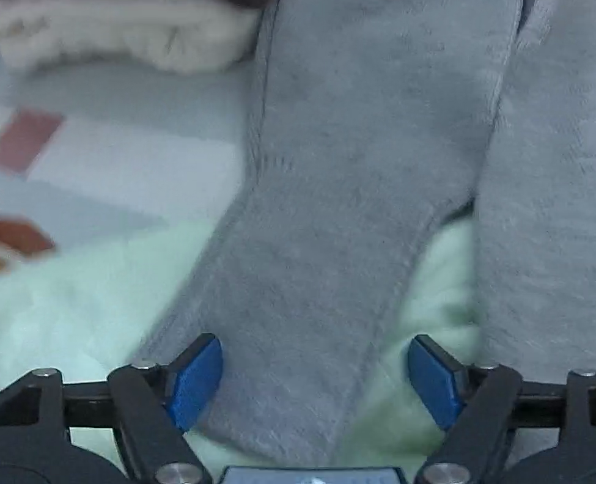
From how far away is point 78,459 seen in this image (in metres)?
0.063

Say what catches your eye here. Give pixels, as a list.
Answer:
- pale green garment (79,312)

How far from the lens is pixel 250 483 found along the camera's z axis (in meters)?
0.062

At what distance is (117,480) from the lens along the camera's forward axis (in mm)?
60

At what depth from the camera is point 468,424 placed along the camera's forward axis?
76 millimetres

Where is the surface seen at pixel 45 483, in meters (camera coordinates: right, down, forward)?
(-0.040, 0.037, 0.056)

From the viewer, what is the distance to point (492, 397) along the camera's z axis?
0.085m

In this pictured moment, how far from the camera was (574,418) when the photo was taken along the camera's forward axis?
0.072 meters

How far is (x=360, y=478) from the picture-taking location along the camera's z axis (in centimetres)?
6.3

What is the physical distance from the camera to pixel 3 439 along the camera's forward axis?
64 millimetres

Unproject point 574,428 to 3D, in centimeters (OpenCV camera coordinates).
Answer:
(5.1, 3.4, 6.9)
